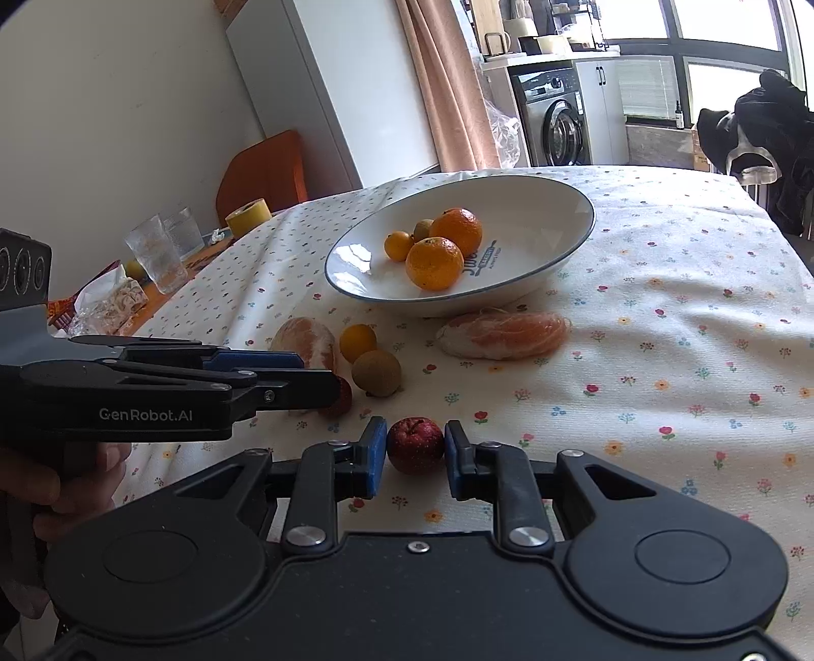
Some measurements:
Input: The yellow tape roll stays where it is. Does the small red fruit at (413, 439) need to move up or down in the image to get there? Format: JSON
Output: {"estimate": "up"}
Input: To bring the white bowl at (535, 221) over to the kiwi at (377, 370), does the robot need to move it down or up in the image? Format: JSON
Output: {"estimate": "down"}
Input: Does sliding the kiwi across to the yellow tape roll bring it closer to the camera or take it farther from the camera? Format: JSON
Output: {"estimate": "farther"}
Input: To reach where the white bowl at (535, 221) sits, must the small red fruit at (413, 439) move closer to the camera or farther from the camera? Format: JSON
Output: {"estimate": "farther"}
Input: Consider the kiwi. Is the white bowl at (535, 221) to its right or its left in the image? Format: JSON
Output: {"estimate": "right"}
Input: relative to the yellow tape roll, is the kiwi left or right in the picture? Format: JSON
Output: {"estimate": "right"}
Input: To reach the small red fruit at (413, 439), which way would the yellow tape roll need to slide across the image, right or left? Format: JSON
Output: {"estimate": "right"}
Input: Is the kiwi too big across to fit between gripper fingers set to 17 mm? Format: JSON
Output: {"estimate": true}
